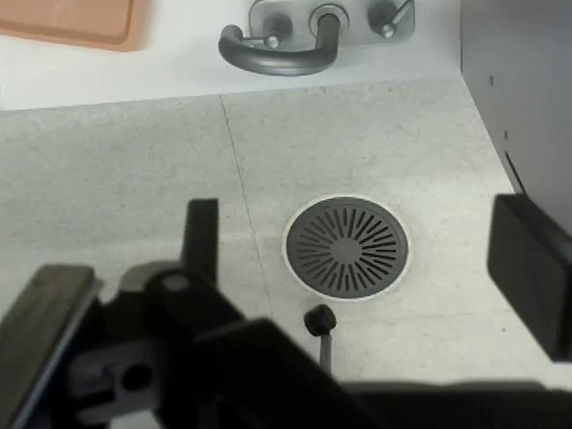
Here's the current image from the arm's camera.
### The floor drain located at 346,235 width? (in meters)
Best guess: 0.24 m.

